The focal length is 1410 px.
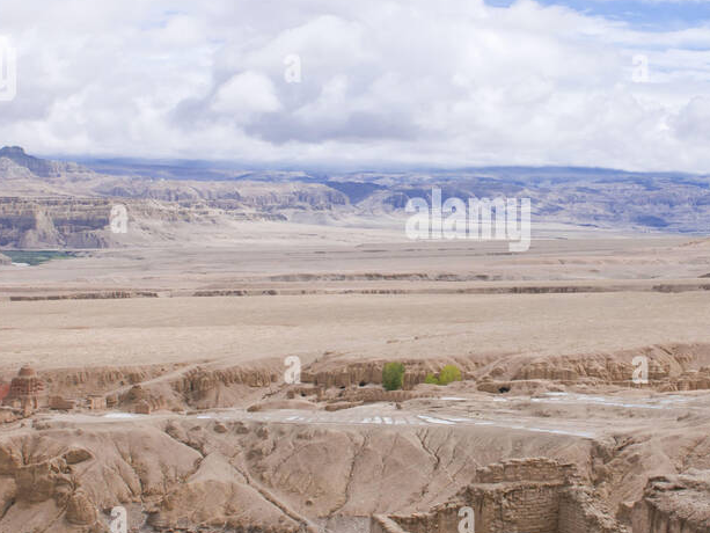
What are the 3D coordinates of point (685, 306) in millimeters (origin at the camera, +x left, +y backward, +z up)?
(-18611, -78373, -2257)

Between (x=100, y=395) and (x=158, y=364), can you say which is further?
(x=158, y=364)

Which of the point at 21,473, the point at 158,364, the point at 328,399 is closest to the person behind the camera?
the point at 21,473

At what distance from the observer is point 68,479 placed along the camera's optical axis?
34854 millimetres

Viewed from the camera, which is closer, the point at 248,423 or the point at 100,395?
the point at 248,423

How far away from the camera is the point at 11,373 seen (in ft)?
173

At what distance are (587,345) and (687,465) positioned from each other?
26558mm

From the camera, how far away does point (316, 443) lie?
1450 inches

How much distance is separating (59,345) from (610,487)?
4227 centimetres

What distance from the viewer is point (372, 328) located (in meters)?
71.1

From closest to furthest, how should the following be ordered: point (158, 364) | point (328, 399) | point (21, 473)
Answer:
point (21, 473)
point (328, 399)
point (158, 364)

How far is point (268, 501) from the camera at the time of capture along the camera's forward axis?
34.5 m

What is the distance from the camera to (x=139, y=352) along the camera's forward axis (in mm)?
61191

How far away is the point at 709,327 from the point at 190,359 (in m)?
23.3

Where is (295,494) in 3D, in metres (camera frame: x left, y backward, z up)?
(1.44, -34.91, -5.61)

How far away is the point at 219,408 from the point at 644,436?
57.1ft

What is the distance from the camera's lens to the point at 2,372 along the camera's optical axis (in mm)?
53248

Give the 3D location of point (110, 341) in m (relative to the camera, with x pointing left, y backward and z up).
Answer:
(11.48, -67.62, -3.53)

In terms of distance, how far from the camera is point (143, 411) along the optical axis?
44073mm

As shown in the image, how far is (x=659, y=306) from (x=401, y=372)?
3364cm

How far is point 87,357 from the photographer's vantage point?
59.6 m

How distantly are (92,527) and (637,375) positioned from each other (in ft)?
69.4

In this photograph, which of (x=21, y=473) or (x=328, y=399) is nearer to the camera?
(x=21, y=473)
